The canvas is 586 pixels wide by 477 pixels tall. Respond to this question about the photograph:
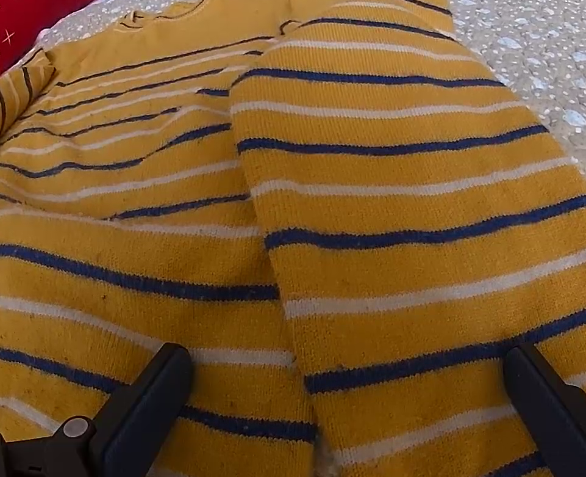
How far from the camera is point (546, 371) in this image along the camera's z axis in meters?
0.076

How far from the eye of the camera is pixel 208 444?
9.3cm

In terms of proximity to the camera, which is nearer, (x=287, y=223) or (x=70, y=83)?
(x=287, y=223)

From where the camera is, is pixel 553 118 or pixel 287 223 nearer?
pixel 287 223

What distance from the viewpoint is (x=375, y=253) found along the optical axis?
0.114 metres

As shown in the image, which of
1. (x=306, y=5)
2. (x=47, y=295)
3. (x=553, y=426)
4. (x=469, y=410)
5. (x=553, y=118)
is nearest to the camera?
(x=553, y=426)

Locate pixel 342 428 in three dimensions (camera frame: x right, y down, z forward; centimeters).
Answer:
(1.1, 4.9, 8.8)

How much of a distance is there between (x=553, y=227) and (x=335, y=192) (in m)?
0.080

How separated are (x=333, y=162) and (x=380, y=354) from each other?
7.0 centimetres

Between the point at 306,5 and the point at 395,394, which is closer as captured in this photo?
the point at 395,394

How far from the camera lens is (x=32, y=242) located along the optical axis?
0.402 ft

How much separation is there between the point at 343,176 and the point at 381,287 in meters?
0.044

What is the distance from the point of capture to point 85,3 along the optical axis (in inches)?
24.35

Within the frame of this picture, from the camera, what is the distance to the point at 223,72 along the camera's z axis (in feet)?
0.645

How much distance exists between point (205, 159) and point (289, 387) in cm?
9.8

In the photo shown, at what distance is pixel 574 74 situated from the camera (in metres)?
0.175

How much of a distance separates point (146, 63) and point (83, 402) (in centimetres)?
25.1

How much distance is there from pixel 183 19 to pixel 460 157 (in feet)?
0.990

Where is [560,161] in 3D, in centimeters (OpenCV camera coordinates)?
(10.6, -3.1, 12.0)

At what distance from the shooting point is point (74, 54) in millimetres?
324

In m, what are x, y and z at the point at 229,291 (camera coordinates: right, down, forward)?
(-0.020, 0.016, 0.116)

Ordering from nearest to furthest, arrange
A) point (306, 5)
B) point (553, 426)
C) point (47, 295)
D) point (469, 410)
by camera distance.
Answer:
1. point (553, 426)
2. point (469, 410)
3. point (47, 295)
4. point (306, 5)

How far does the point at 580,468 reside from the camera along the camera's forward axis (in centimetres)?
5.0
